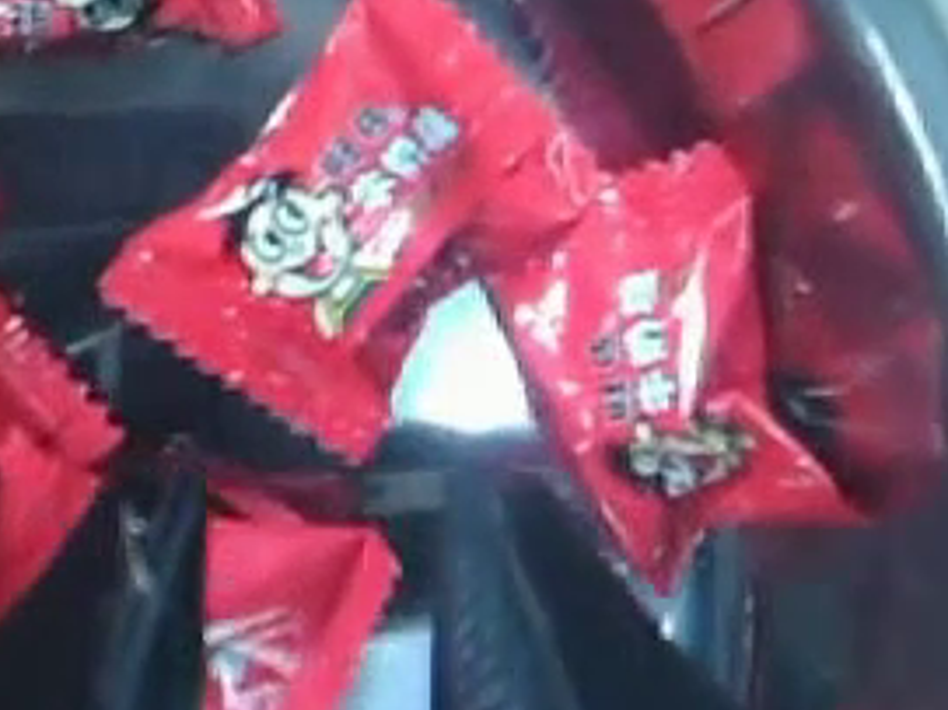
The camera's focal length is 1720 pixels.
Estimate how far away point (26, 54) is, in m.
0.174
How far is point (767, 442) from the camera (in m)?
0.169
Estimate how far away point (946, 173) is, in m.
0.153
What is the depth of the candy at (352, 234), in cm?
18.0
